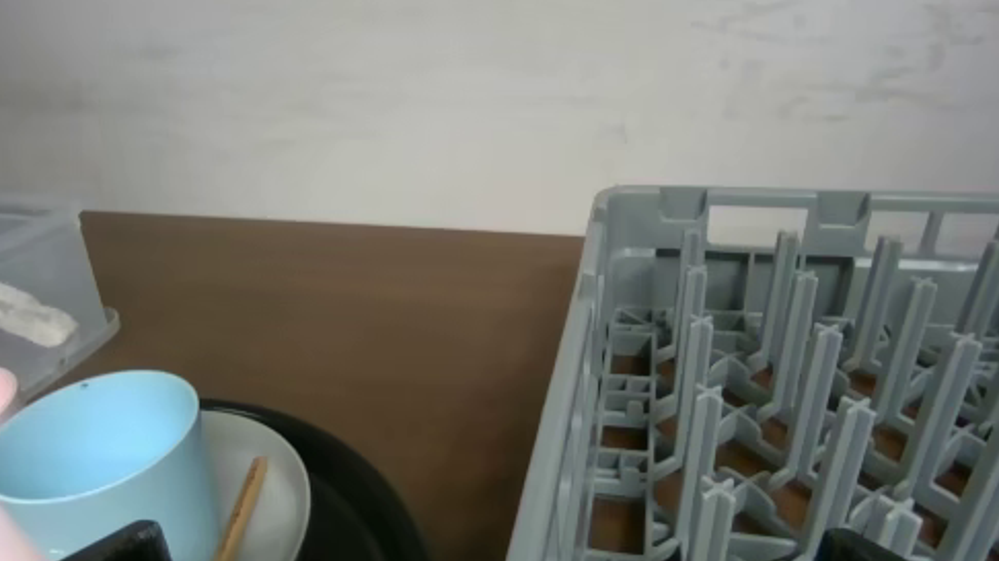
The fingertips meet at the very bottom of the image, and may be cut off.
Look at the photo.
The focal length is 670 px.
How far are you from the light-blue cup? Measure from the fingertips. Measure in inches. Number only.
9.8
